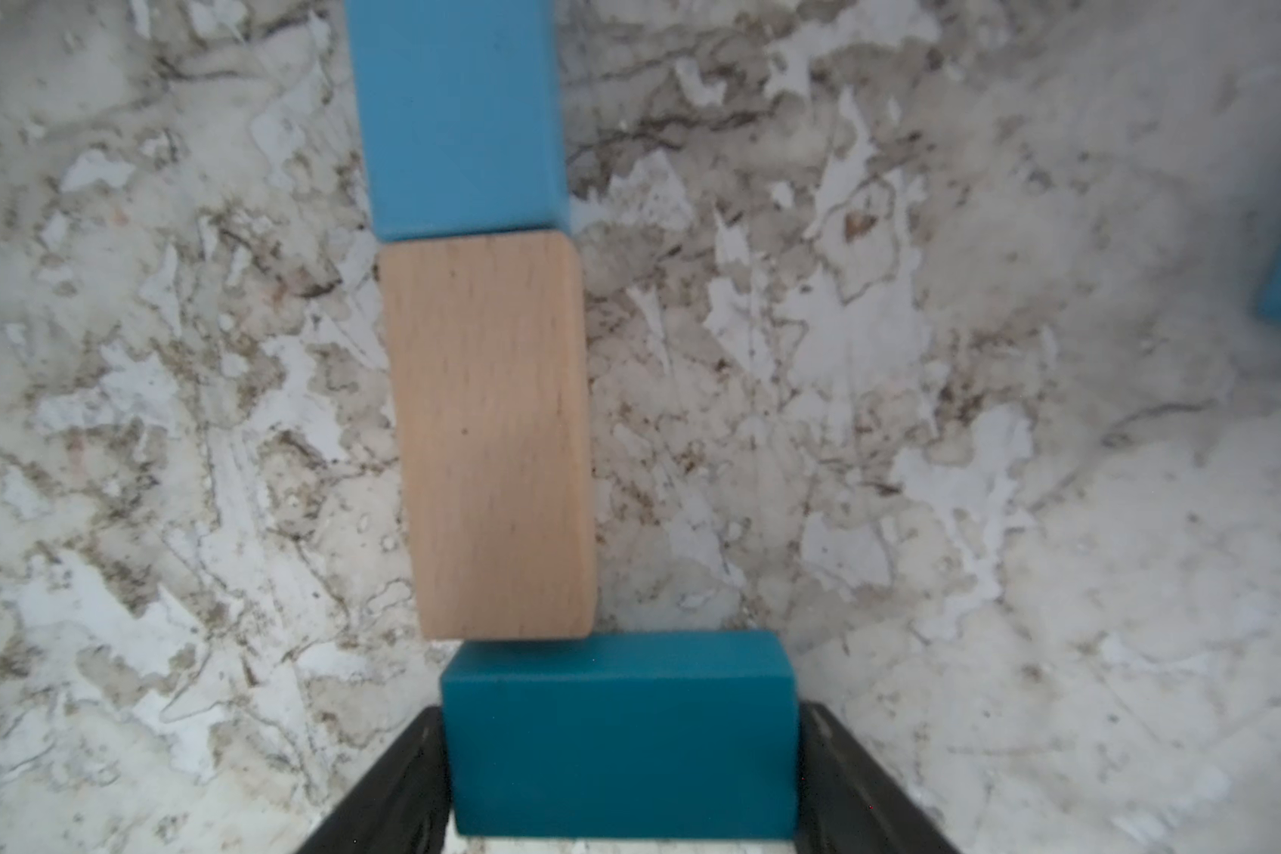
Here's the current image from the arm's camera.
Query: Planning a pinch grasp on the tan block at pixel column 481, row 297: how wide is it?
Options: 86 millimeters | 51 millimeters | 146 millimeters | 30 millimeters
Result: 30 millimeters
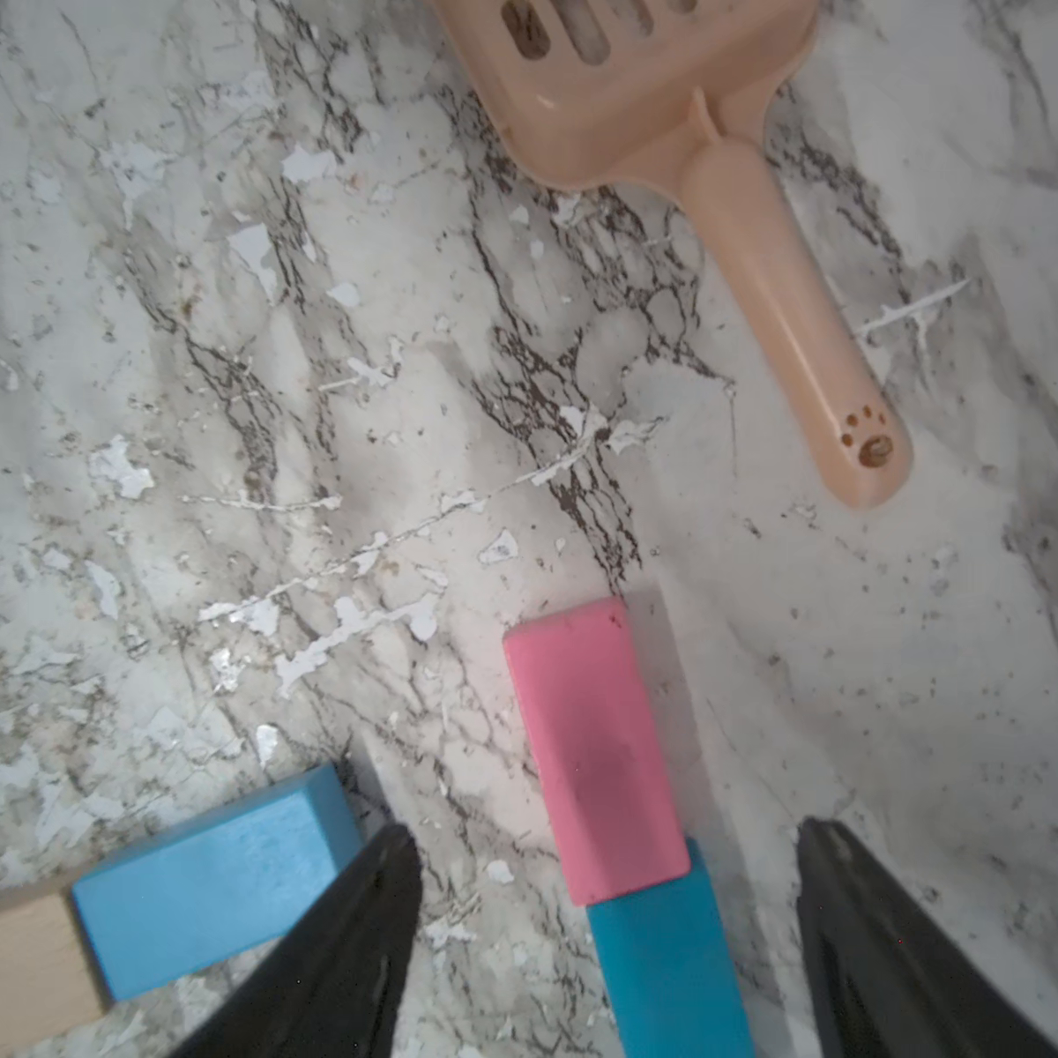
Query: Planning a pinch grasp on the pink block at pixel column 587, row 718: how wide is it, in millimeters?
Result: 28 millimeters.
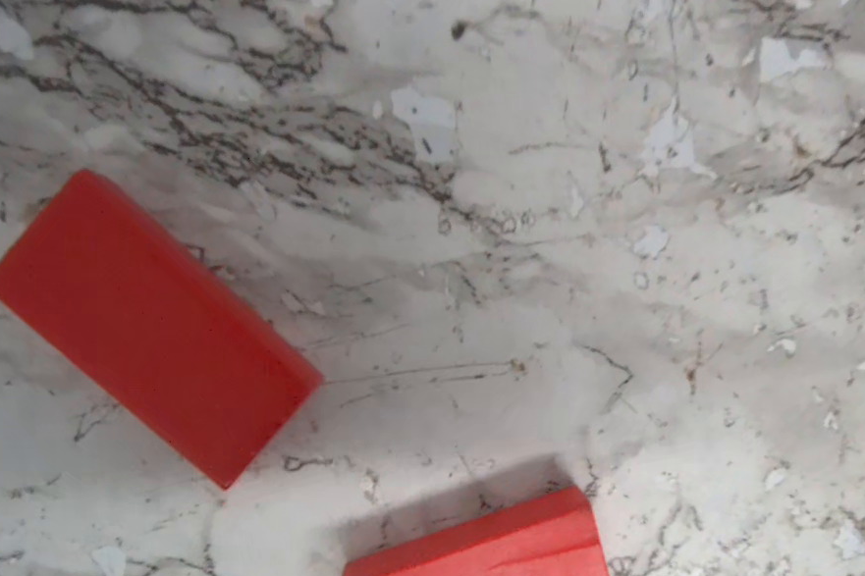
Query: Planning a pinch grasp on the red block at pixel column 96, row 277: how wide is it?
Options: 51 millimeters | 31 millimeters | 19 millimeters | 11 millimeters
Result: 31 millimeters
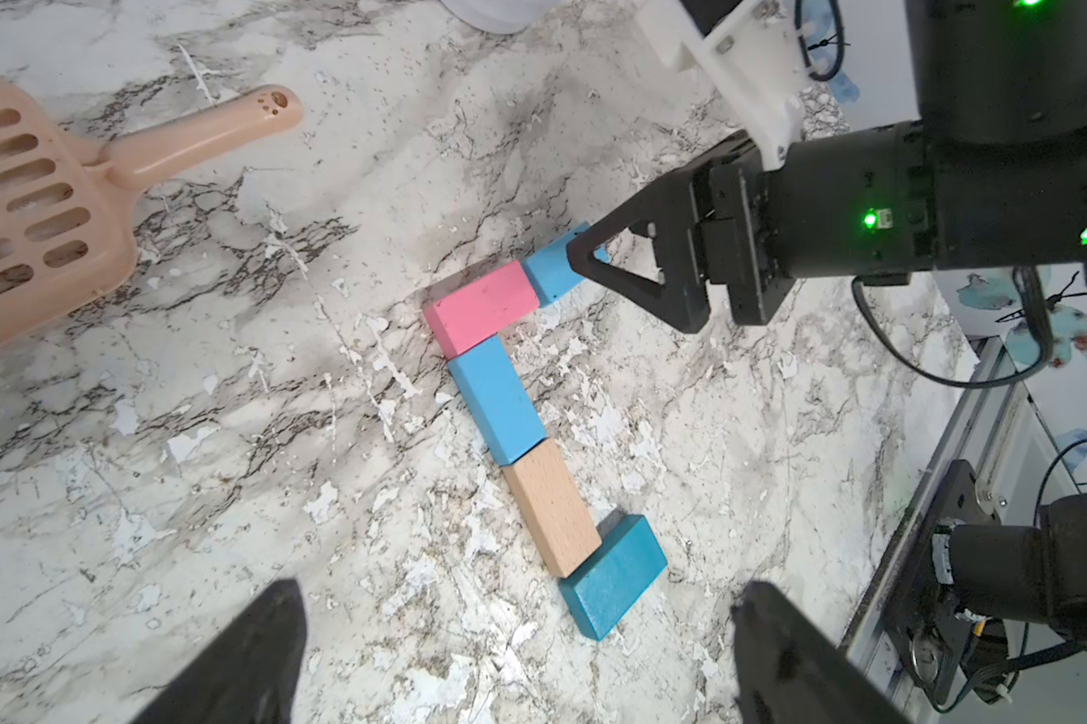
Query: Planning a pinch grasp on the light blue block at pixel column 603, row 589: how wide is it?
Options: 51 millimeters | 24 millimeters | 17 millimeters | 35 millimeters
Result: 35 millimeters
